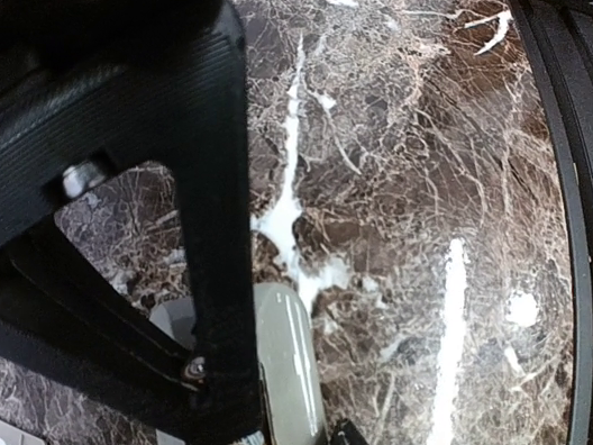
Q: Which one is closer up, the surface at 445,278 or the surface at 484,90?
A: Closer: the surface at 445,278
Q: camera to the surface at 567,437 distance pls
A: It's roughly 9.5 centimeters from the lens.
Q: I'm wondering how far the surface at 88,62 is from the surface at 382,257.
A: My estimate is 11.0 centimeters.
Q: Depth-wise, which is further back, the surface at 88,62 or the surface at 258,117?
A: The surface at 258,117 is further.
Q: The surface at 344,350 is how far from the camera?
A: Roughly 11.6 centimeters from the viewpoint.
